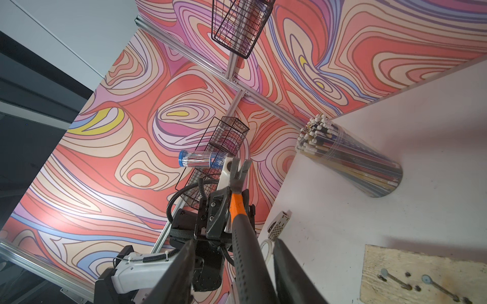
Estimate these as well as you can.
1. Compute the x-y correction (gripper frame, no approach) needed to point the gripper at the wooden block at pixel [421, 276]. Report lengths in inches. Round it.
In the tool frame, pointing the fingers straight at the wooden block at pixel [421, 276] calls for a shift of 9in right and 5in down.
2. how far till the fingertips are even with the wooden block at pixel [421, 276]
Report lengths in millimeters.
The axial distance from the jaws to the wooden block at pixel [421, 276] is 65mm.
